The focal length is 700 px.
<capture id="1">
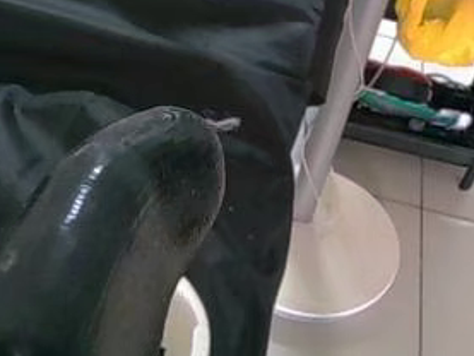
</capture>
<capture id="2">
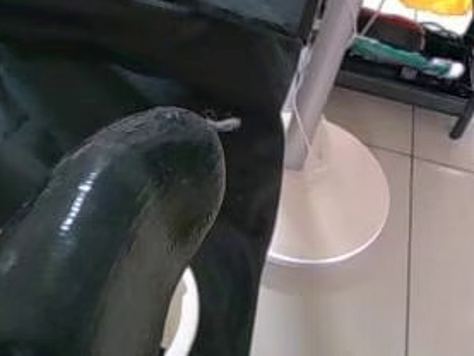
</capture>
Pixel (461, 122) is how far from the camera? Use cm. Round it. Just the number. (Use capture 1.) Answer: 110
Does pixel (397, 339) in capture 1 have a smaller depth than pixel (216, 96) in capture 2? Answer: No.
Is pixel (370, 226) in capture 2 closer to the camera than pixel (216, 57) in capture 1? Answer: No.
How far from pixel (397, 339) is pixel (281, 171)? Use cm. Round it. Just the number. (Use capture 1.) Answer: 72
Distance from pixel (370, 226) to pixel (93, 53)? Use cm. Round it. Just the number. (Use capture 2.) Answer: 73
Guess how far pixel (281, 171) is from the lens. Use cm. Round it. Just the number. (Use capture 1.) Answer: 28
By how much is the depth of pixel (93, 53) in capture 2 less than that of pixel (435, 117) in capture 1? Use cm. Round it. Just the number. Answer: 83
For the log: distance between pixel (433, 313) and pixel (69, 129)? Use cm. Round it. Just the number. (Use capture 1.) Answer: 81
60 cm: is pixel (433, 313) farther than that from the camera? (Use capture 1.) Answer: Yes.
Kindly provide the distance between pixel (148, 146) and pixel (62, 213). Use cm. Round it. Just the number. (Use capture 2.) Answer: 2
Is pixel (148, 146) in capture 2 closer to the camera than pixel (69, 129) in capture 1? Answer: Yes.
